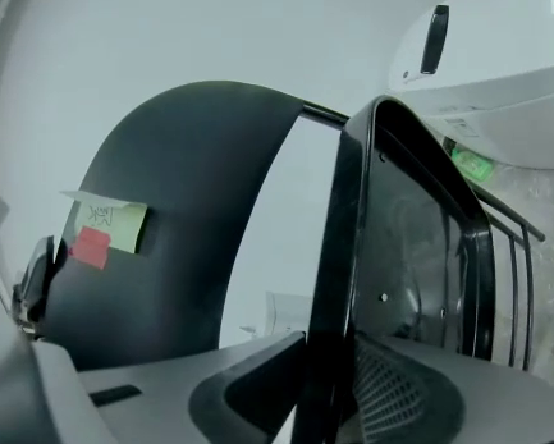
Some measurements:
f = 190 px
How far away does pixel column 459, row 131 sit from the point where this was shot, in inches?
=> 15.5 in
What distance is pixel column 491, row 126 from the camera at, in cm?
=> 27.9 cm
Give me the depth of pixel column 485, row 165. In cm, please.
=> 49.0 cm
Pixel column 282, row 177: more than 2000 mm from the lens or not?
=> no
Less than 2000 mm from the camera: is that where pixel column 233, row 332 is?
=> yes
